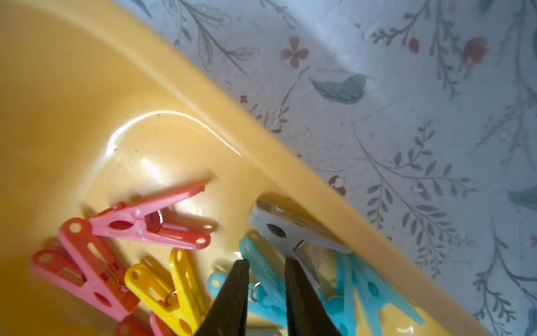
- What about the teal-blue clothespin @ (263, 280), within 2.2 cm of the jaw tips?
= yes
